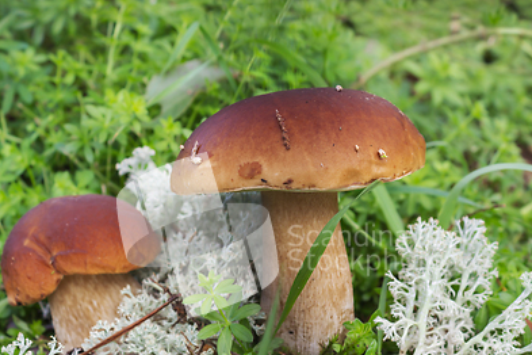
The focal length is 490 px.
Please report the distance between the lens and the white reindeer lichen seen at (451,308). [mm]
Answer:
approx. 230 millimeters
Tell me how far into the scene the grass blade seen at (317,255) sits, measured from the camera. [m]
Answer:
approx. 0.201 meters
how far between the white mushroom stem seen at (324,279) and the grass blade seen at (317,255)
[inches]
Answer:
approx. 1.8 inches
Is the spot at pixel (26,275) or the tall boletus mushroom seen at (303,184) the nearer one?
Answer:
the tall boletus mushroom seen at (303,184)
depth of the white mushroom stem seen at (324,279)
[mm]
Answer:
approx. 245 millimeters
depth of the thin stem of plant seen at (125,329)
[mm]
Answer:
approx. 236 millimeters
